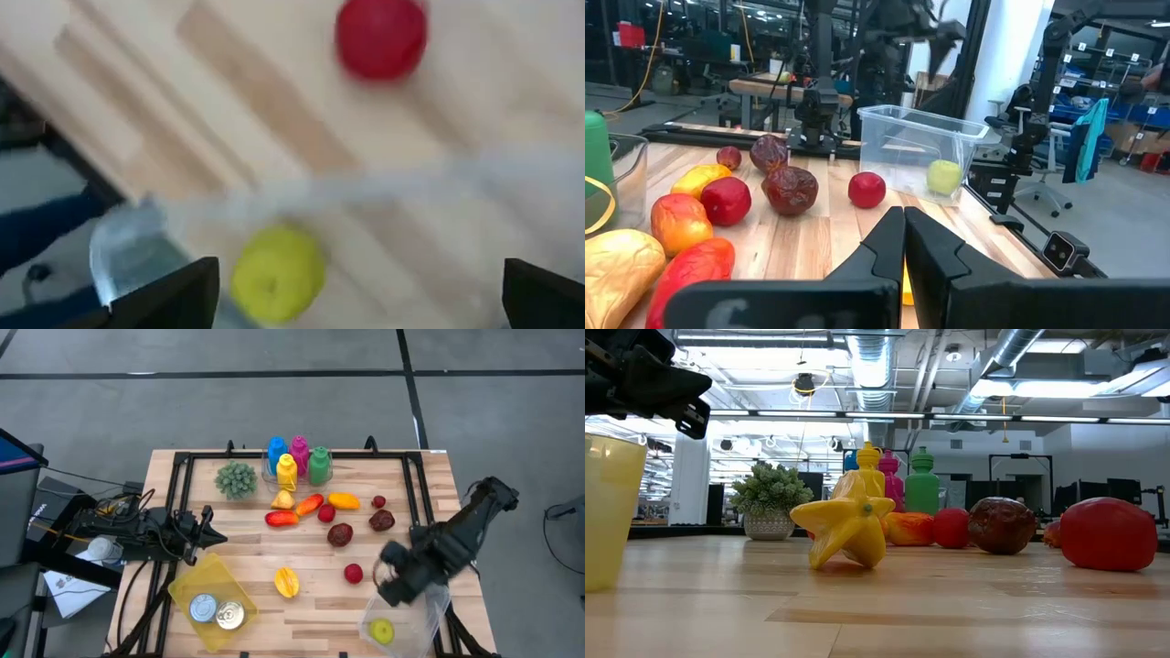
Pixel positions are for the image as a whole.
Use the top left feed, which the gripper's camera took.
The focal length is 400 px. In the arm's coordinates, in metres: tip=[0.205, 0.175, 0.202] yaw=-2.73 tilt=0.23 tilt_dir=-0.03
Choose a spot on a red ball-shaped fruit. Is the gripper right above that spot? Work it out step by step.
Red ball-shaped fruit: pixel (381, 30)
Going straight down, the gripper lands at: (395, 161)
Gap right in the picture ≈ -0.010 m
Gap up in the picture ≈ 0.088 m
Picture right, in the arm's axes = (cos(yaw), sin(yaw)) = (cos(-2.73), sin(-2.73)) = (-0.916, -0.400)
Picture up, in the arm's axes = (-sin(yaw), cos(yaw)) = (0.400, -0.916)
Move = gap right × picture right + gap up × picture up = -0.010 × (-0.916, -0.400) + 0.088 × (0.400, -0.916) = (0.044, -0.077) m
Goal = tip + move = (0.205, 0.175) + (0.044, -0.077) = (0.249, 0.098) m
Length of the move = √(0.044² + (-0.077)²) = 0.089 m
Lined up (within 0.02 m)? 0.089 ≥ 0.02, so no
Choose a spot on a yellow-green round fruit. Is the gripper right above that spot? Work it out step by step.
Yellow-green round fruit: pixel (278, 272)
Going straight down, the gripper lands at: (395, 161)
Gap right in the picture ≈ -0.074 m
Gap up in the picture ≈ -0.072 m
Picture right, in the arm's axes = (cos(yaw), sin(yaw)) = (cos(-2.73), sin(-2.73)) = (-0.916, -0.400)
Picture up, in the arm's axes = (-sin(yaw), cos(yaw)) = (0.400, -0.916)
Move = gap right × picture right + gap up × picture up = -0.074 × (-0.916, -0.400) + (-0.072) × (0.400, -0.916) = (0.039, 0.096) m
Goal = tip + move = (0.205, 0.175) + (0.039, 0.096) = (0.244, 0.271) m
Length of the move = √(0.039² + 0.096²) = 0.104 m
Lined up (within 0.02 m)? 0.104 ≥ 0.02, so no
